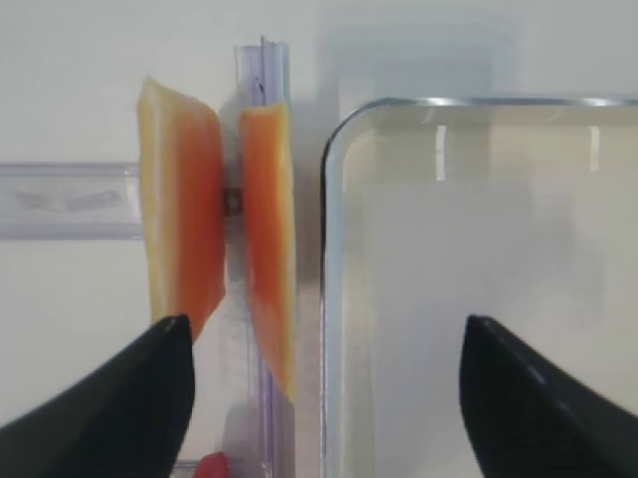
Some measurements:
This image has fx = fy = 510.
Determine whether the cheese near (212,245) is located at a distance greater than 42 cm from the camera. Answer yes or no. No
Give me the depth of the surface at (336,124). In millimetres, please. 227 mm
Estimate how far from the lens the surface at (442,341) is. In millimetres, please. 253 mm
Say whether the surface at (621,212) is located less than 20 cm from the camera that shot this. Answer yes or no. No
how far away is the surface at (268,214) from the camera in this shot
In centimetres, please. 16 cm
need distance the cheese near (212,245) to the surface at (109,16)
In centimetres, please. 11 cm
